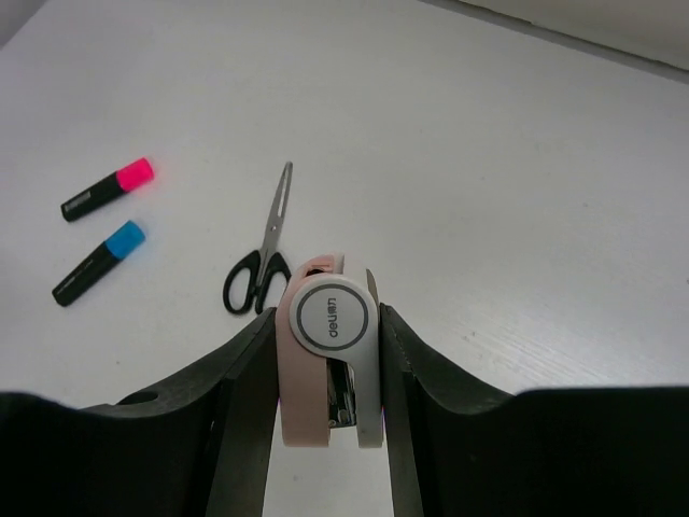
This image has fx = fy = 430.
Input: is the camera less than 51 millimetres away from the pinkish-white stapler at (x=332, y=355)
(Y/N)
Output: N.
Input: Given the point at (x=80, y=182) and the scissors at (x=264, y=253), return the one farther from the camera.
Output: point at (x=80, y=182)
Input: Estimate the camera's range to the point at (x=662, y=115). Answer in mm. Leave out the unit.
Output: 361
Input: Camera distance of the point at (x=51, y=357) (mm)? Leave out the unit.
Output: 402
